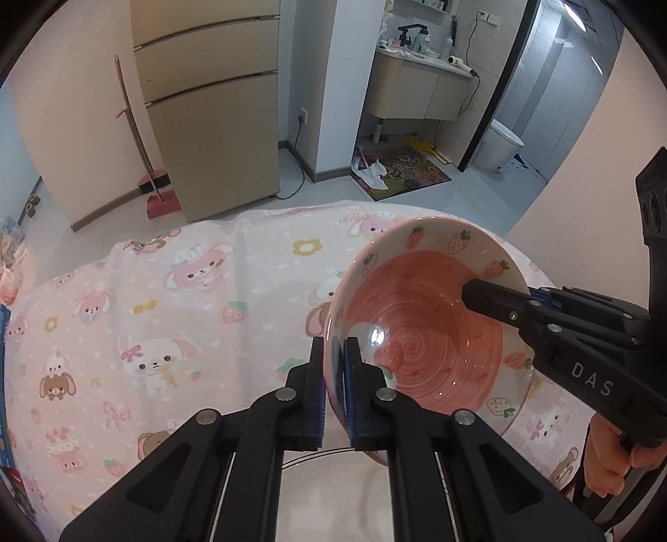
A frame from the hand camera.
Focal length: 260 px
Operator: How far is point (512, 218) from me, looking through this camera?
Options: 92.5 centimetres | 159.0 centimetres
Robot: 159.0 centimetres
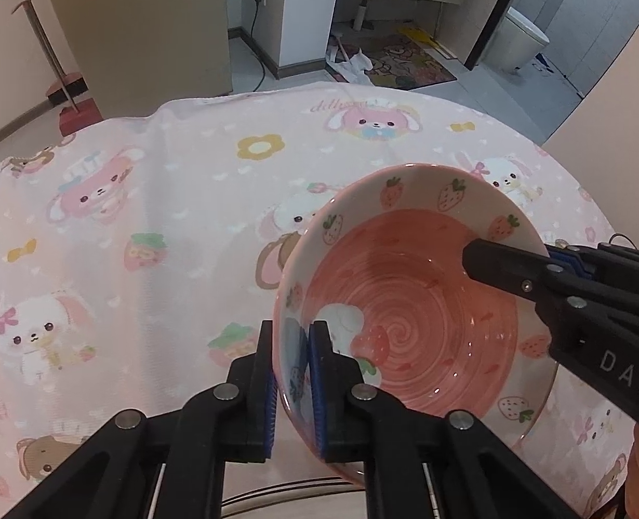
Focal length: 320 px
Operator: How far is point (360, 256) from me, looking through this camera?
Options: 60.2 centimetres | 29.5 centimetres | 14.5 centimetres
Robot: 14.5 centimetres
